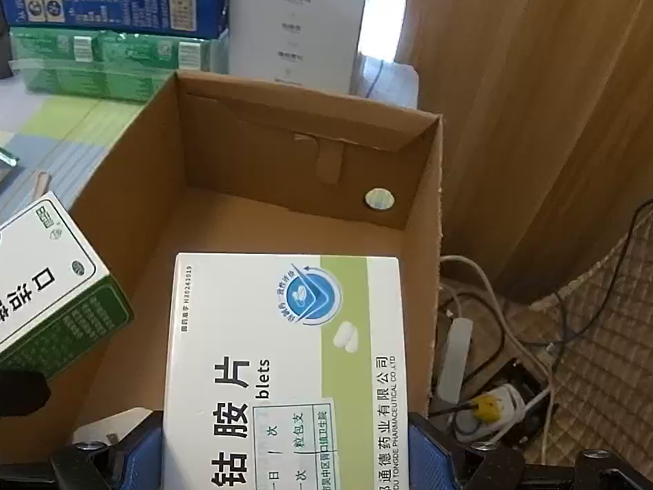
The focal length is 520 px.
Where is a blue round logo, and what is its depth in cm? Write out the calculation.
Location: (307, 293)
Edge pixels: (276, 291), (341, 300)
Size in the image = √((341 - 276)² + (300 - 291)²) = 66 px
True size ≈ 1.6 cm
Distance = focal length × true size / size in the image = 520 × 1.6 / 66 = 12.6 cm
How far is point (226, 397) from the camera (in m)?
0.120
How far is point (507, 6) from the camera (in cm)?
42.2
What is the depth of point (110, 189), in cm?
31.4
